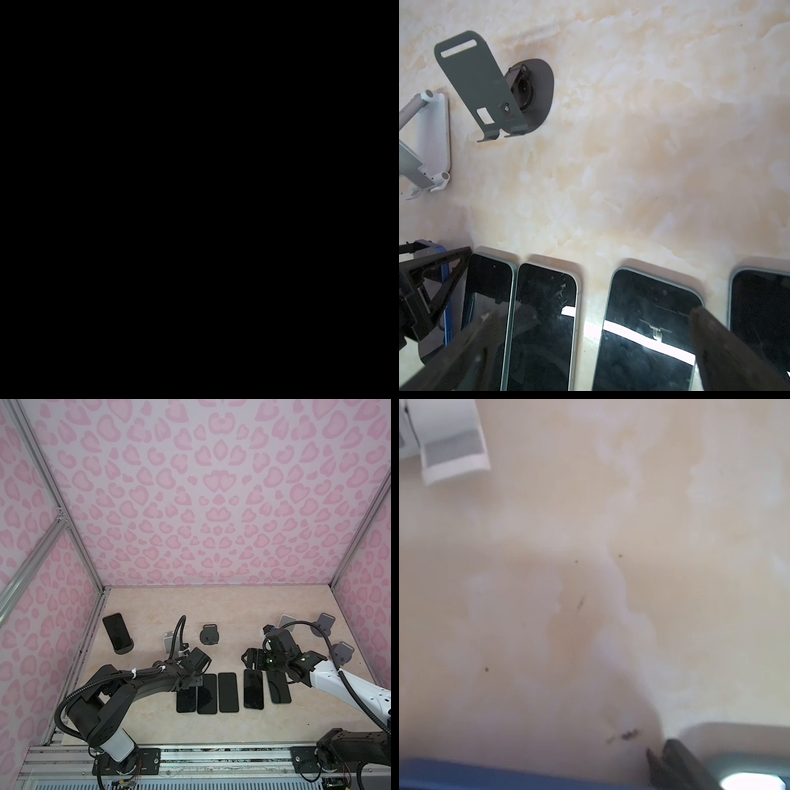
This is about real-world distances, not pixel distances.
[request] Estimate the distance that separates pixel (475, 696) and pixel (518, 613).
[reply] Around 2.4 cm.
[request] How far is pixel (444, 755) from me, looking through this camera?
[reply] Roughly 9.4 cm.
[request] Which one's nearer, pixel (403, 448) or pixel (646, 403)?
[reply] Pixel (403, 448) is closer to the camera.
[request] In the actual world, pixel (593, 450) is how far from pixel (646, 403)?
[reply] Roughly 1.8 cm in a straight line.
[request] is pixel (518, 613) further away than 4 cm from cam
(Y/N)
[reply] Y.
